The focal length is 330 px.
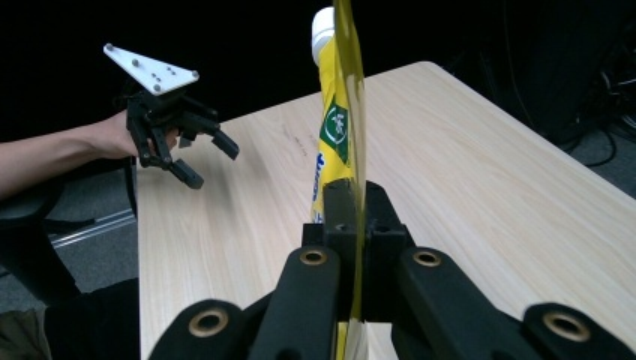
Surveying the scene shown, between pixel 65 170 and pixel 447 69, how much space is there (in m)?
1.414

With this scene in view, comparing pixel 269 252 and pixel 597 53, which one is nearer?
pixel 269 252

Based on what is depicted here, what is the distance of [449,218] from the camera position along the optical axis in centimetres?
41.2

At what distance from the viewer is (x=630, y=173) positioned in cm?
125.2

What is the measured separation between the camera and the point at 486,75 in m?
1.421

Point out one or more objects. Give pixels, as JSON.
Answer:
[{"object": "pouch", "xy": [341, 128]}]

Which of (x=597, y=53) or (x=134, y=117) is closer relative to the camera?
(x=134, y=117)

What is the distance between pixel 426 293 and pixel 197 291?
14.74 inches

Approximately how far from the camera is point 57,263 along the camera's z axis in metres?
0.570

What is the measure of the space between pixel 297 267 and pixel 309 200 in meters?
0.391

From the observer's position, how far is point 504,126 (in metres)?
0.519

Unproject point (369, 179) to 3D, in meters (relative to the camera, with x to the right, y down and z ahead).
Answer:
(0.075, -0.001, 0.471)

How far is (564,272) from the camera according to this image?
351 mm

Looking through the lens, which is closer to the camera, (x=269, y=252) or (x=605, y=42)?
(x=269, y=252)

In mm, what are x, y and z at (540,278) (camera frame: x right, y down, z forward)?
(240, 106, 349)

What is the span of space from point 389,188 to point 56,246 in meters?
1.370

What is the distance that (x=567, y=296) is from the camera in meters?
0.334

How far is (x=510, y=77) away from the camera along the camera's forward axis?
1359 millimetres
